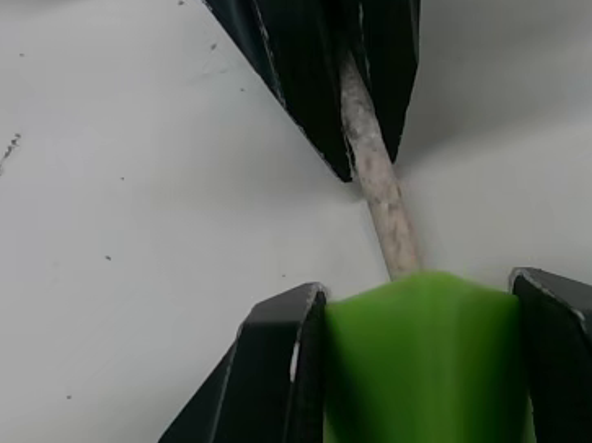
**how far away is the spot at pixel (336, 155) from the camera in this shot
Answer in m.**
0.098

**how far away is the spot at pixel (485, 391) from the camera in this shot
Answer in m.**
0.079

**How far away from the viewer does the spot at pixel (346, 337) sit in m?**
0.085

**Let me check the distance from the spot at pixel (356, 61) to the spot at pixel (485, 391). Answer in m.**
0.049

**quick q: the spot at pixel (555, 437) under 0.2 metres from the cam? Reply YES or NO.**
YES

